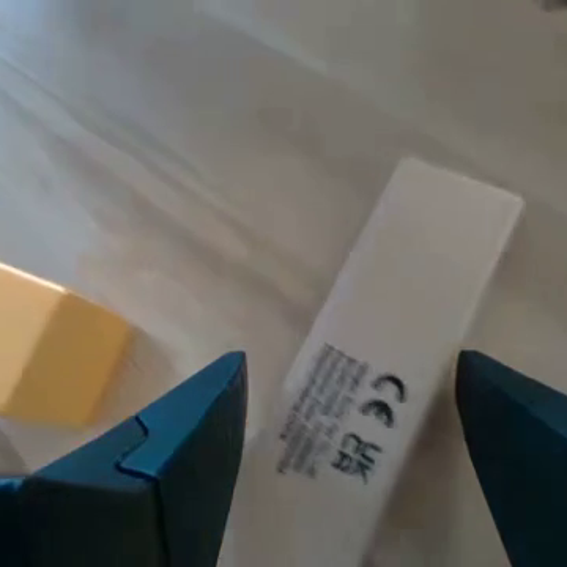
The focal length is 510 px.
[request] With pixel columns counted from the left edge, is the centre column minus the orange cube at [24, 340]'s column negative or positive?
[reply] positive
[request] If the robot shifts sideways to the camera's right, does it go away from or toward the orange cube at [24, 340]?
[reply] away from
